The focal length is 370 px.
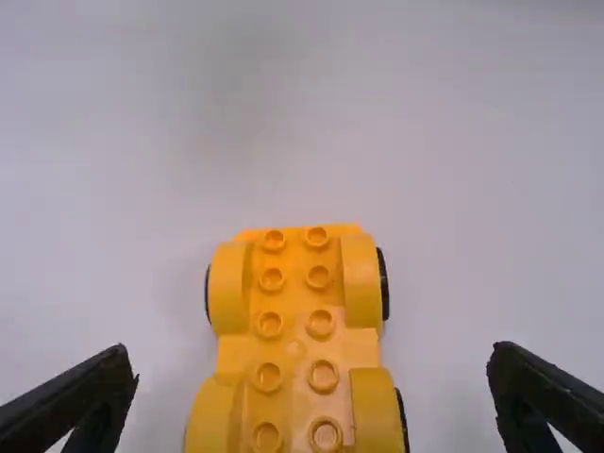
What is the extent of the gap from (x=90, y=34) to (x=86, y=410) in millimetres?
321

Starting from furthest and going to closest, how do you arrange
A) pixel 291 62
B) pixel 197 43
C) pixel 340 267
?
pixel 197 43
pixel 291 62
pixel 340 267

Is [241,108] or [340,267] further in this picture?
[241,108]

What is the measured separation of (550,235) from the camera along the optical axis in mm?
155

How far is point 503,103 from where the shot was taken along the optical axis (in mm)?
205

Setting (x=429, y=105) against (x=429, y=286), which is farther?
(x=429, y=105)

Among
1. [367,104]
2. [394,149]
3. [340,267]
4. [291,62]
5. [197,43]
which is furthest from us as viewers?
[197,43]

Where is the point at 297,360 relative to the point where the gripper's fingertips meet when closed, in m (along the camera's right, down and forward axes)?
(-0.004, 0.005, 0.016)

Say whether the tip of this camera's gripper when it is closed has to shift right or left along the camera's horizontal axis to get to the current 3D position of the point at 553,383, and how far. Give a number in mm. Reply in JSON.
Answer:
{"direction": "right", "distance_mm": 47}

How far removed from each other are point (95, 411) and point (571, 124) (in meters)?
0.236

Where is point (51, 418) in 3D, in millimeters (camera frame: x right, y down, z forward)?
(-47, 34, 66)

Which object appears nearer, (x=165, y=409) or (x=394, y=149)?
(x=165, y=409)

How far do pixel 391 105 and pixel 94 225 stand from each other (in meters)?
0.170

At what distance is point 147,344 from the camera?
142mm

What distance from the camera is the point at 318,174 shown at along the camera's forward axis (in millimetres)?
186

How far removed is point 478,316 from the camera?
13.8 cm

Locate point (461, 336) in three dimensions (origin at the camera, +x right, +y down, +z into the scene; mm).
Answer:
(56, 39, 134)

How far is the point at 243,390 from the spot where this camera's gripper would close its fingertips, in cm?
2.6

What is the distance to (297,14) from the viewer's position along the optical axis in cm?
28.4

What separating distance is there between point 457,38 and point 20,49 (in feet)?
1.083

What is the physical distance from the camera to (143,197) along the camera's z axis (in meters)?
0.186

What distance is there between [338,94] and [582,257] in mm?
151

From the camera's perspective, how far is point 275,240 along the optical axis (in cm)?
13.7

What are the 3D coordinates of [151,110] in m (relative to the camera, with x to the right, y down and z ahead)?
(-0.099, -0.074, 0.228)

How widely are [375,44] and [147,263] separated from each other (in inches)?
8.01

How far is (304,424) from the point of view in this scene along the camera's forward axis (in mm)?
100

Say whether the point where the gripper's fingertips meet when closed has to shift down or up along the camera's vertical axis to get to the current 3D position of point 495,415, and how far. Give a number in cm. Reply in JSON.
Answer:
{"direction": "down", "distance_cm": 2.6}
